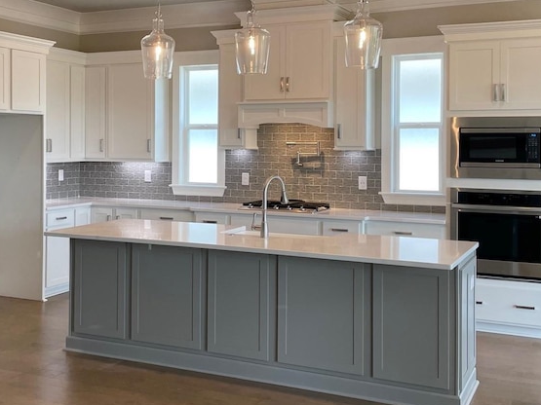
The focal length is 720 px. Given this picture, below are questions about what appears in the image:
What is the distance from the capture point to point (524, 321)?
584 cm

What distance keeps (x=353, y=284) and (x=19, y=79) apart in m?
3.63

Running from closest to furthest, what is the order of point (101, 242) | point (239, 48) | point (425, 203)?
point (239, 48) < point (101, 242) < point (425, 203)

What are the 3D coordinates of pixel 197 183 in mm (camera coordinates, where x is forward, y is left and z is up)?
(7305, 749, 195)

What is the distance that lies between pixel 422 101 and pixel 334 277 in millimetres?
2615

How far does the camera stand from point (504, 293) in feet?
19.3

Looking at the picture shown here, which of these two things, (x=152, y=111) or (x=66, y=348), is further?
(x=152, y=111)

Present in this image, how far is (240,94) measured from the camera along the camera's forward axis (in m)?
6.68

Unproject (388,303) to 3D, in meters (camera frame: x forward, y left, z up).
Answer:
(4.29, -0.67, -0.58)

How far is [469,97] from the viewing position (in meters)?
5.81

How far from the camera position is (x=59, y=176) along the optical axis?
7446 millimetres

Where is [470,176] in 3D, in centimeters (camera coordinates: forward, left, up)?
(588, -156, 21)

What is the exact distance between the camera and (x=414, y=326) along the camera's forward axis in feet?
13.9

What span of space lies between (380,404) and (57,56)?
461 centimetres

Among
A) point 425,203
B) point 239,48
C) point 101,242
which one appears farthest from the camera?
point 425,203

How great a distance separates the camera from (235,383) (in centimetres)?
459

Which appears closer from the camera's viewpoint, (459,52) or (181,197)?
(459,52)

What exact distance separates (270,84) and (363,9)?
7.55ft

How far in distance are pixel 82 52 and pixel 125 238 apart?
3.57m

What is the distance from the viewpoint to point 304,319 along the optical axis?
4.49 meters

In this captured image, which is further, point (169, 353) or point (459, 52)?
point (459, 52)

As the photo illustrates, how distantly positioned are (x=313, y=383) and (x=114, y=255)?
5.17 ft

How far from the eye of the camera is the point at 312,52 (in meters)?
6.25
